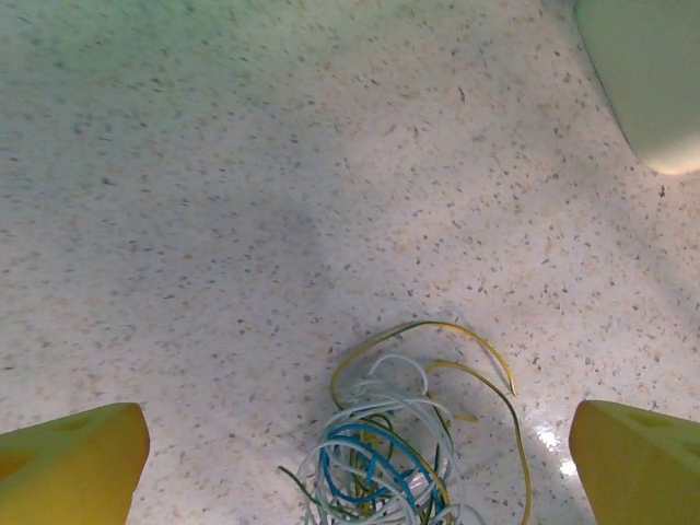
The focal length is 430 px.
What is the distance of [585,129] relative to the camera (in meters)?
0.228

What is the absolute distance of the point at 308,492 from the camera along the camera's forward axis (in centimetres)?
20.9

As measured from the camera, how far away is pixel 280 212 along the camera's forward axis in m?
0.220

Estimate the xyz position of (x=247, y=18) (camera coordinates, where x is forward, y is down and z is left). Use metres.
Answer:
(0.227, -0.133, 0.055)

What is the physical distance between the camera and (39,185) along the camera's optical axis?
217mm

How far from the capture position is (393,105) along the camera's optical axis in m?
0.226

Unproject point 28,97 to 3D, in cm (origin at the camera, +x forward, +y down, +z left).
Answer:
(22.0, -8.8, 16.8)

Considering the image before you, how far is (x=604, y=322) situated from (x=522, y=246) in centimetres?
5.8

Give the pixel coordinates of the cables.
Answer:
(407,451)

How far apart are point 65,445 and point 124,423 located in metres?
0.014

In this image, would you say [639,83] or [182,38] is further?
[182,38]

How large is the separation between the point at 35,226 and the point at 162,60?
108 millimetres

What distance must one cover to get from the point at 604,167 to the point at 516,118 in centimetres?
5.4

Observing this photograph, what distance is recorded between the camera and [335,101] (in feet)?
0.738

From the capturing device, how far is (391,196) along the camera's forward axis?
0.222 m

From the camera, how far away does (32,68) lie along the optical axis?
0.221 m
